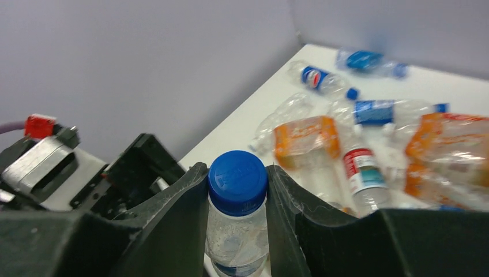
What's the z-distance of the blue cap seen at (236, 175) from the camera? A rough figure will do. Answer: 12 cm.
How wide must the gripper open to fit around the blue cap seen at (236, 175)? A rough figure will do. Answer: 3 cm.
I need the actual distance from the blue cap seen at (236, 175) to the red label seen at (362, 151), not the on-screen one. A rough figure will do. Answer: 43 cm.
